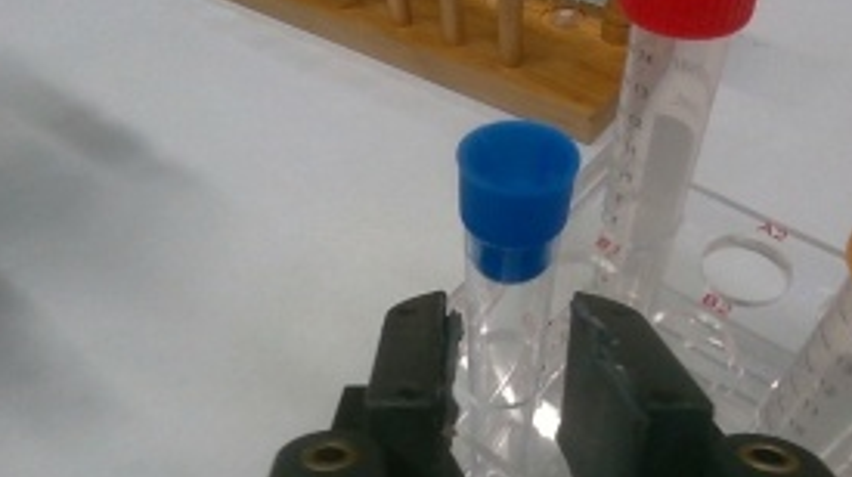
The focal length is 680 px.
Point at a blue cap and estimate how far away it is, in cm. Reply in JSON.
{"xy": [518, 156], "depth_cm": 7.5}
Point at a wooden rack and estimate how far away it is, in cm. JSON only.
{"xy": [460, 29], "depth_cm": 27.8}
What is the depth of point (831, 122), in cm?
26.0
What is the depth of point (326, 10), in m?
0.31
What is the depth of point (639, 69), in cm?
11.2
